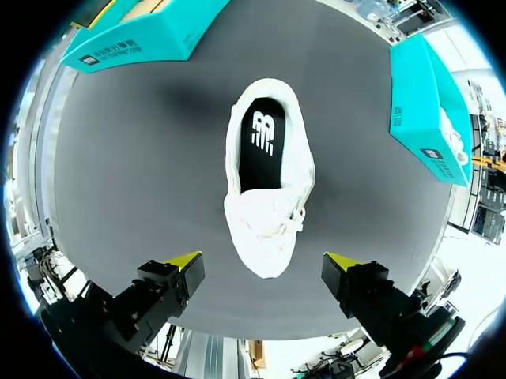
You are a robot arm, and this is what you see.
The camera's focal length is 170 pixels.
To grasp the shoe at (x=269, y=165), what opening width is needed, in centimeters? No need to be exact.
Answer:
~9cm
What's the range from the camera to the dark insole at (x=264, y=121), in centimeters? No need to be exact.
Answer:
~21cm
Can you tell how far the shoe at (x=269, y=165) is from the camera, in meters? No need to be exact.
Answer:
~0.22m
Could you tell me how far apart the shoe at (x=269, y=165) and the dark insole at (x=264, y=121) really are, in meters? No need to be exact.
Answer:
~0.06m
